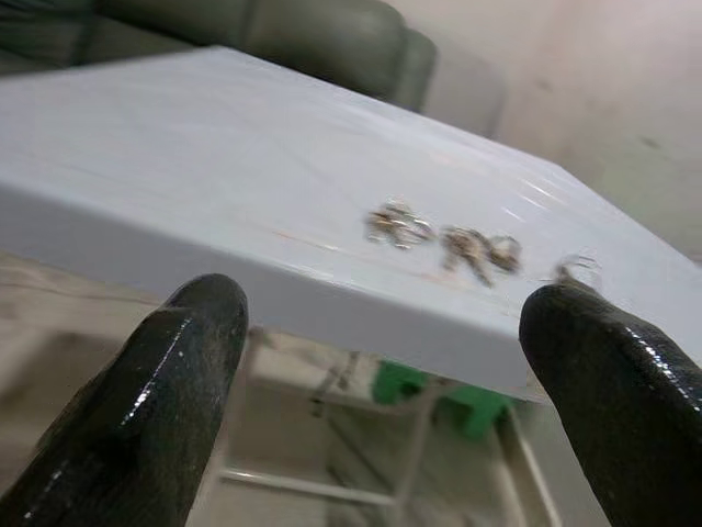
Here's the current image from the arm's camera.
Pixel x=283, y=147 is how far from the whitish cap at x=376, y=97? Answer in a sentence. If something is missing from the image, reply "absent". absent
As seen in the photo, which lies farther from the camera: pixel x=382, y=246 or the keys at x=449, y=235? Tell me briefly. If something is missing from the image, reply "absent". Probably the keys at x=449, y=235.
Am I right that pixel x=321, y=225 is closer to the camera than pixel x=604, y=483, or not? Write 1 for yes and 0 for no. 0
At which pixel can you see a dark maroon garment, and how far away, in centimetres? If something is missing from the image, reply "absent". absent
